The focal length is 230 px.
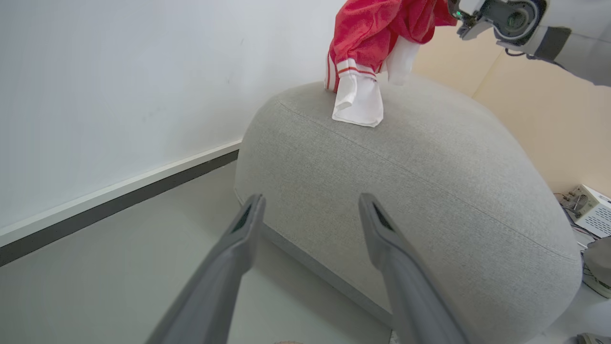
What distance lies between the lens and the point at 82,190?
408mm

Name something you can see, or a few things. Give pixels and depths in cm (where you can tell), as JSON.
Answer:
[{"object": "white box", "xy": [589, 210]}, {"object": "seat", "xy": [429, 191], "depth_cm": 30.6}, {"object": "dark baseboard", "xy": [120, 200], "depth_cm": 47.7}]

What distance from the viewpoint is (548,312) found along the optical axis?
271mm

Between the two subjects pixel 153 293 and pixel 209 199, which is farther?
pixel 209 199

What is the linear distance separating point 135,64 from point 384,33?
0.41 metres

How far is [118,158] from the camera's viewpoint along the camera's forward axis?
0.43m

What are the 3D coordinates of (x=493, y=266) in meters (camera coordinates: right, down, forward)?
(0.235, 0.105, 0.281)

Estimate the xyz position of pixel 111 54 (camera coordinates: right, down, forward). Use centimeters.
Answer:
(-30.1, -19.9, 34.2)

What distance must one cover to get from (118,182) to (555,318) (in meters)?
0.75

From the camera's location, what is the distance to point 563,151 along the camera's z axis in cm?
117.2

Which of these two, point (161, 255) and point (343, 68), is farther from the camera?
point (161, 255)

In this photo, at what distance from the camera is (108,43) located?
0.33m

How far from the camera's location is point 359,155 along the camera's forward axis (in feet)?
1.09

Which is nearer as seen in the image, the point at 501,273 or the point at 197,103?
the point at 501,273

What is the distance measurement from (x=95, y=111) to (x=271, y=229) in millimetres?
357

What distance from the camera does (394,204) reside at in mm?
316

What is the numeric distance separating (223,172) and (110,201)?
0.29m

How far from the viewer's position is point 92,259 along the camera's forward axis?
0.40 m
